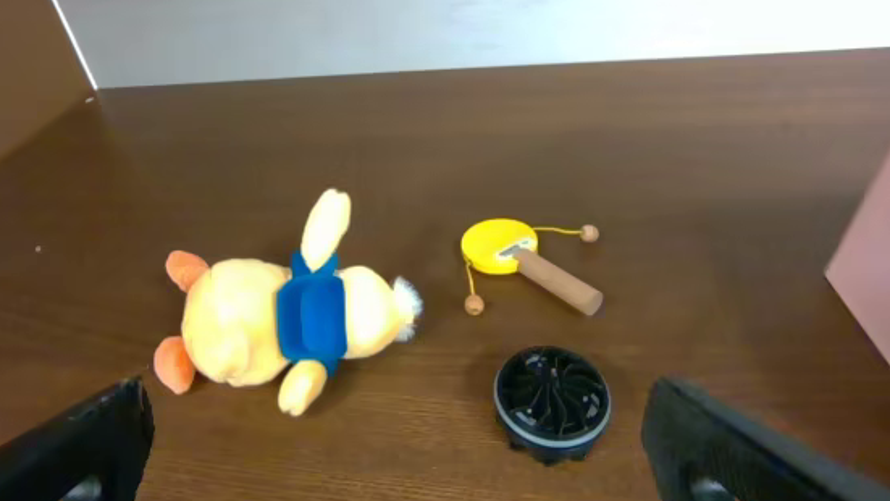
- The gripper needs to line up with the yellow plush duck; what side-to-side move does that take?
- Approximately 4.4 centimeters left.
- The gripper needs to line up with the yellow disc; what side-to-side move does that take?
- Approximately 6.1 centimeters right.
- Along the gripper's pointing direction, would the yellow plush duck lie beyond a 21 centimeters advance? Answer yes or no.
- no
- if the hand moves 12 centimeters straight ahead, does it still fall short of the yellow disc
Answer yes or no.
- yes
